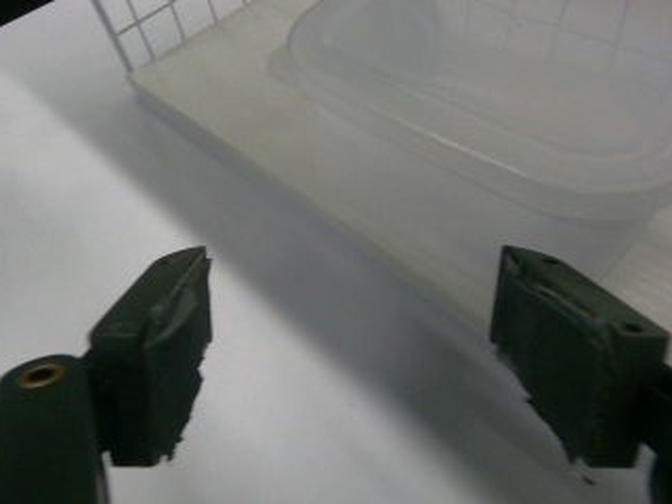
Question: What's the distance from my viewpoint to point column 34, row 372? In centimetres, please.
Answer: 6.5 cm

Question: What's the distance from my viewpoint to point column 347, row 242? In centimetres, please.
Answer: 19.9 cm

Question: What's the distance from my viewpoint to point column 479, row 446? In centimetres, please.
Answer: 15.0 cm

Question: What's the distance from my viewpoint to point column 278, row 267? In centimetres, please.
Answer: 19.5 cm

